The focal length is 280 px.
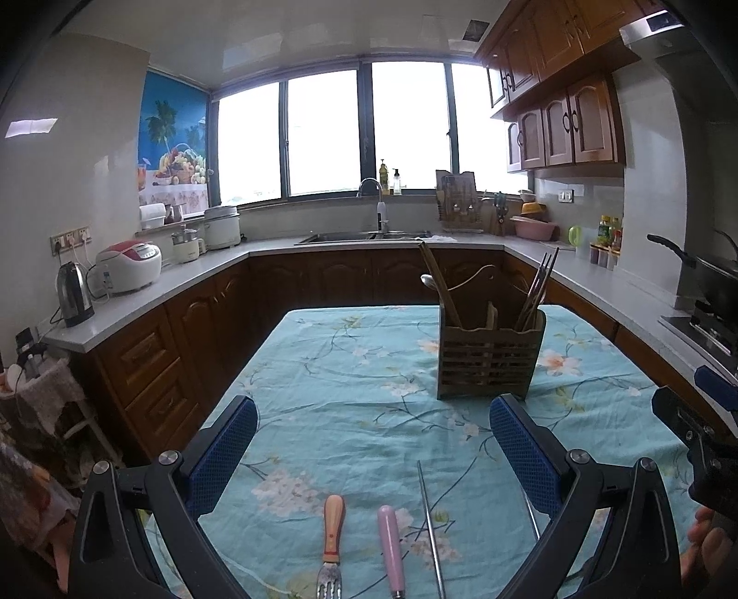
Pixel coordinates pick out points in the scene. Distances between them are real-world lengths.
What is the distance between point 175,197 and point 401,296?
1.733m

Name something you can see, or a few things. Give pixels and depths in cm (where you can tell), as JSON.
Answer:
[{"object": "pink-handled utensil", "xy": [391, 549], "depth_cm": 19.5}, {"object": "wooden slatted utensil holder", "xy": [490, 360], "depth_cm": 36.0}, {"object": "wooden-handled fork", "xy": [332, 539], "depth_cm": 20.5}, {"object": "kettle", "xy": [74, 295]}, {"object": "metal chopstick", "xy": [429, 521], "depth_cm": 22.1}]

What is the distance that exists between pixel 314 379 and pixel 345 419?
0.115 metres

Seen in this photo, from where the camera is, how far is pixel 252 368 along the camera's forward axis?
0.505m

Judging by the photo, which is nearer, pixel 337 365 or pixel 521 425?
pixel 521 425

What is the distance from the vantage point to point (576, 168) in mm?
1129

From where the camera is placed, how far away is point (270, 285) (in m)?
1.667

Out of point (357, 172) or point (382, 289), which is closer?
point (382, 289)

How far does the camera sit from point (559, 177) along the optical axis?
1505 millimetres

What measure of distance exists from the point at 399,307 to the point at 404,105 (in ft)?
6.812

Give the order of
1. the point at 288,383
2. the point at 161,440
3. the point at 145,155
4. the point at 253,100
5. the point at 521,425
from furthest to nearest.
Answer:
1. the point at 253,100
2. the point at 145,155
3. the point at 161,440
4. the point at 288,383
5. the point at 521,425

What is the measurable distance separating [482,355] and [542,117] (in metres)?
1.727

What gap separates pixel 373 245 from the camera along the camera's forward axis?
1.530 m

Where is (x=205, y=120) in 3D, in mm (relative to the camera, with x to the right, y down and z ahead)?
(-1375, -1682, 1755)

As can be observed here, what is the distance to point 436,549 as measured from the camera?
0.190m

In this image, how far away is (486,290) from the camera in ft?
1.257

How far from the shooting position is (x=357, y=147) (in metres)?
2.072

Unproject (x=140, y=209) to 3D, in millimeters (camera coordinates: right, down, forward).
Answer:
(-1364, -646, 1256)
